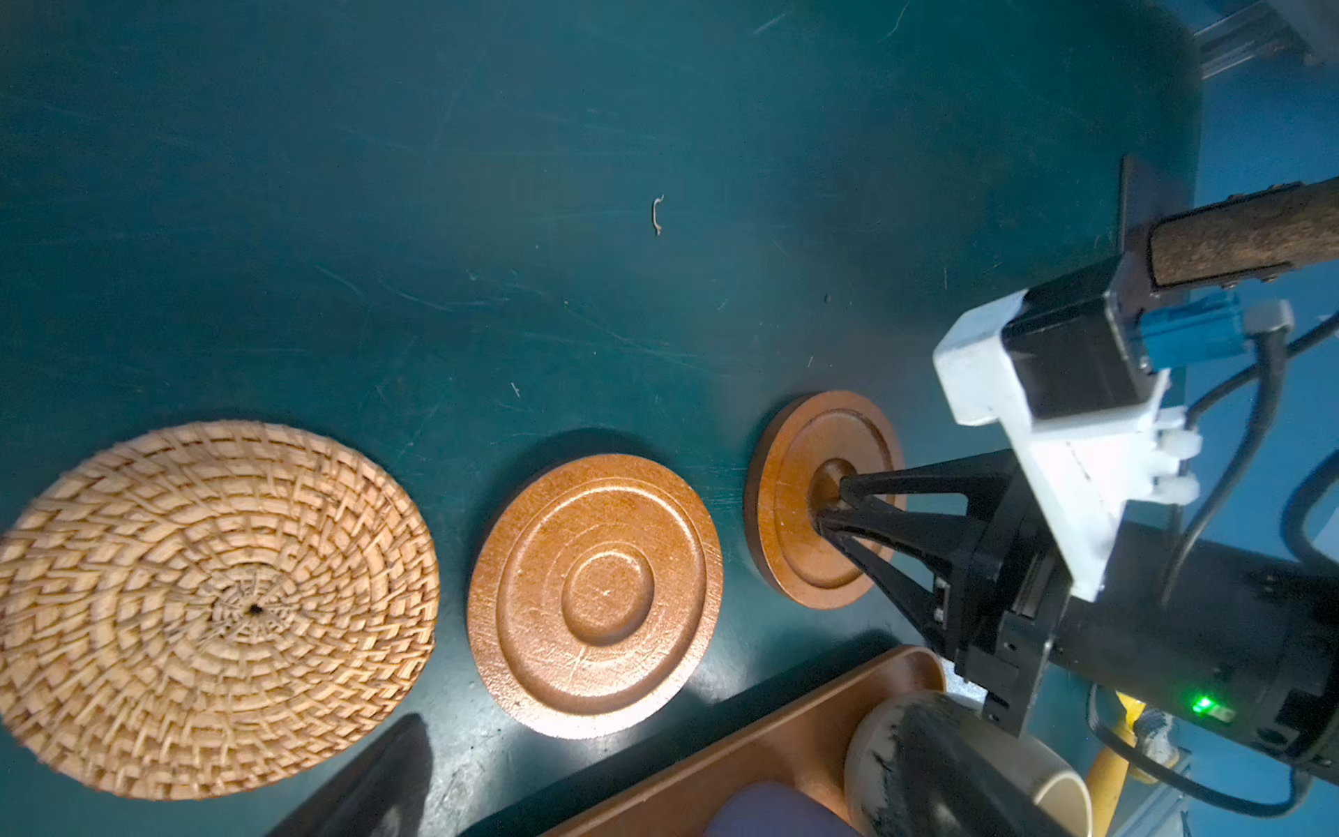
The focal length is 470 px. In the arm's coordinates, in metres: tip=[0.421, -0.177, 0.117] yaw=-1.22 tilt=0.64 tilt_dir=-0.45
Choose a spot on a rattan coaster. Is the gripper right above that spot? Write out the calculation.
Rattan coaster: pixel (220, 568)
Where the gripper would land: (549, 569)
Offset right in the picture ≈ -0.095 m
Offset up in the picture ≈ 0.013 m
Picture right, in the arm's axes = (cos(yaw), sin(yaw)) = (cos(-1.22), sin(-1.22)) = (0.344, -0.939)
Picture up, in the arm's axes = (-sin(yaw), cos(yaw)) = (0.939, 0.344)
Move = offset right * picture right + offset up * picture up = -0.095 * (0.344, -0.939) + 0.013 * (0.939, 0.344) = (-0.020, 0.094) m
New position = tip + move = (0.421, -0.177) + (-0.020, 0.094) = (0.401, -0.083) m
Length of the move = sqrt((-0.020)^2 + 0.094^2) = 0.096 m
Lined up (within 0.02 m)? 0.096 >= 0.02, so no
